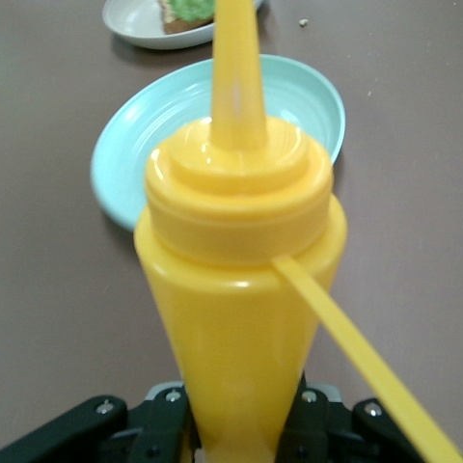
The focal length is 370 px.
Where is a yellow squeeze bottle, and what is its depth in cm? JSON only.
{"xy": [239, 182], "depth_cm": 7.1}
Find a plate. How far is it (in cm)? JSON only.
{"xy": [301, 96], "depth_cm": 31.7}
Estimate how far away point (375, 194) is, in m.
0.266
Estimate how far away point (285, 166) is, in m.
0.073
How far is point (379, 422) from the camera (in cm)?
10.3
